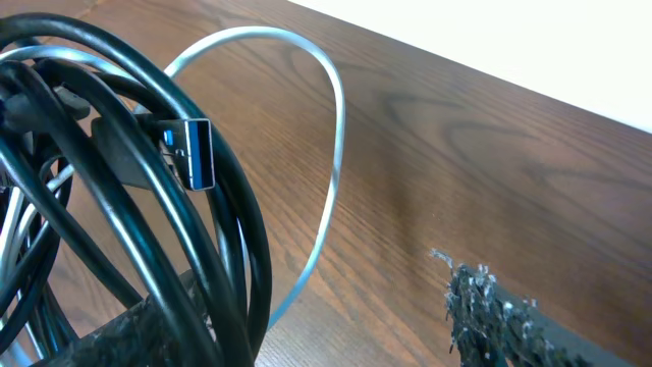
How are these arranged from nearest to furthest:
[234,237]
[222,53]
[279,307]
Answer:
[234,237]
[279,307]
[222,53]

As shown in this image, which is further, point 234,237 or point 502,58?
point 502,58

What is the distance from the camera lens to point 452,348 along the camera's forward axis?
29.5 centimetres

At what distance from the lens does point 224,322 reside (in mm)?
76

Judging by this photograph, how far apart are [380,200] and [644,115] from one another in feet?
0.95

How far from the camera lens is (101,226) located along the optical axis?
1.450 ft

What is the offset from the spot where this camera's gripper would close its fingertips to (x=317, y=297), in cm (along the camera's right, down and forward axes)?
(-0.5, 8.4, 24.6)

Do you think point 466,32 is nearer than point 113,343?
No

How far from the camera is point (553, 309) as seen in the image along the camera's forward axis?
0.29 m

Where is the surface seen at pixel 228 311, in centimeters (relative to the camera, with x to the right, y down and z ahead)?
(-2.2, 3.0, 7.7)

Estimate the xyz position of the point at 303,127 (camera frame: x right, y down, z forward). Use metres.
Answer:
(-0.027, -0.074, 0.453)

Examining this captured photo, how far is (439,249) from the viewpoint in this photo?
0.34 metres

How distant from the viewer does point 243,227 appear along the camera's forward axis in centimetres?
9.6

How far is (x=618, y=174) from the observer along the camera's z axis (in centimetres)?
33.7

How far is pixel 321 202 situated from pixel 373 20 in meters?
0.30

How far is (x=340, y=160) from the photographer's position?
408 millimetres

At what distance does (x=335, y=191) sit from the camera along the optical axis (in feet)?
1.27

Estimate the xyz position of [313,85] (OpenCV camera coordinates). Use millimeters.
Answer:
(-14, -143, 488)

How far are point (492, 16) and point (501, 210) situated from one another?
22.0 cm

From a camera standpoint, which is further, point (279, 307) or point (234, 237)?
point (279, 307)

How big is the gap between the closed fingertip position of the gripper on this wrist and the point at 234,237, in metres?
0.03

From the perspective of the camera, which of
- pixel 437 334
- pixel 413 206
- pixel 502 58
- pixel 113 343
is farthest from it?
pixel 502 58

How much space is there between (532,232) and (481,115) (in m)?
0.15

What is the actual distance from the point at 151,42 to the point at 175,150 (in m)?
0.68

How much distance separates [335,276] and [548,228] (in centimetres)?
21.9

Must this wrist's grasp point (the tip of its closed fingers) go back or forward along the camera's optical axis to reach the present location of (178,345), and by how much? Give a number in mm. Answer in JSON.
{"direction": "back", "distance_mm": 26}

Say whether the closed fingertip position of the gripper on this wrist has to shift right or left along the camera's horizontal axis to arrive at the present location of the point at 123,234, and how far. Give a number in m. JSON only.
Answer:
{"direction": "left", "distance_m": 0.042}
